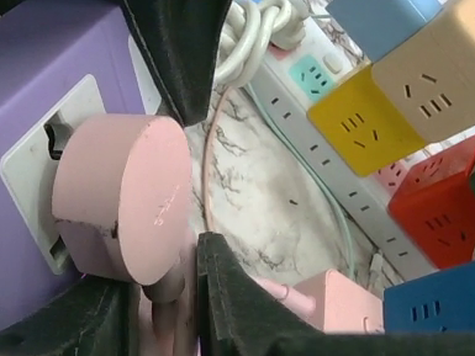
Which of right or left would make the claim 'the beige cube plug isn't on the gripper's ___' the truth, judging by the camera view?
A. right
B. left
B.
After exchanging the two side halves of this picture, would the right half contain the beige cube plug?
A. no
B. yes
A.
